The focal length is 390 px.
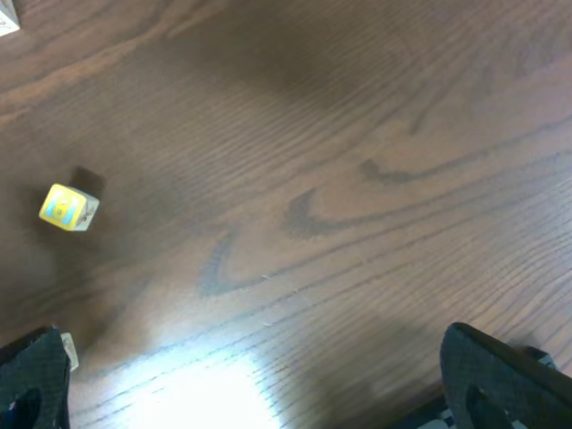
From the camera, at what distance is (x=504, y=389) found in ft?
0.241

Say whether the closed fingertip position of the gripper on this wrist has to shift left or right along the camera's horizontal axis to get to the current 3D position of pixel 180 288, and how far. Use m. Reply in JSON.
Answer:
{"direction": "left", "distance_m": 0.081}

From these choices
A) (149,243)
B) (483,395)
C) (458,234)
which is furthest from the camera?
(458,234)

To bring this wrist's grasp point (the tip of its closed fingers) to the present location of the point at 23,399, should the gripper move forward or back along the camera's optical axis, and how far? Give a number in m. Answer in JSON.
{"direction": "back", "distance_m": 0.017}

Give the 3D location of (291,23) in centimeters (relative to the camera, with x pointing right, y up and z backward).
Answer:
(0.4, 17.0, -34.5)

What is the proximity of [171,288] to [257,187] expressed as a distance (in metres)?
0.115

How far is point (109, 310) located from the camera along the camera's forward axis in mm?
320

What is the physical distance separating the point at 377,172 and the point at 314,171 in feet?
0.181

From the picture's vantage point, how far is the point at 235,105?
1.106 feet

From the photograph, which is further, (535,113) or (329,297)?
(535,113)

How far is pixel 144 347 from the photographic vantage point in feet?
1.056

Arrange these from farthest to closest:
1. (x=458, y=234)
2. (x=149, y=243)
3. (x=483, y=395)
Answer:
(x=458, y=234), (x=149, y=243), (x=483, y=395)

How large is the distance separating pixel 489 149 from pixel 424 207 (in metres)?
0.078

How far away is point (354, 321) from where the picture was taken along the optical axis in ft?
1.115

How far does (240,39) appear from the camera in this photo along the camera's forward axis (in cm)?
34.0

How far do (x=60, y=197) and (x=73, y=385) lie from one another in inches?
6.43

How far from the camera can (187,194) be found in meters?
0.330

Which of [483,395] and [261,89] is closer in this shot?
[483,395]

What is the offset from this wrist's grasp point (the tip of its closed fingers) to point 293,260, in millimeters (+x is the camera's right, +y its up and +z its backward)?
(16, -5, -242)

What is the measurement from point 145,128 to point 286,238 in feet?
0.514

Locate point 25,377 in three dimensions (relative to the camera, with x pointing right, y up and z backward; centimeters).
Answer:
(-5.5, -3.4, -7.6)

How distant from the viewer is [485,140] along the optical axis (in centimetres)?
35.8

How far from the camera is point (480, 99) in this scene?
0.359 metres

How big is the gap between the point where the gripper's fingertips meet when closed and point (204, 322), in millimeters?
248

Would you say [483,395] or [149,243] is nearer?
[483,395]

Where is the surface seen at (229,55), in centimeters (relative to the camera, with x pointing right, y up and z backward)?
(-5.1, 14.1, -33.8)

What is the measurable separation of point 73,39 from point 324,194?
0.263 meters
